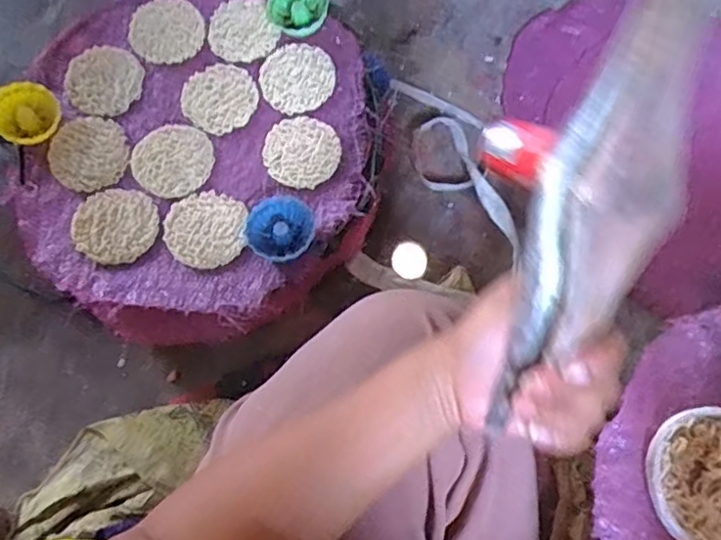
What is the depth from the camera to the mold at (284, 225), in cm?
58.2
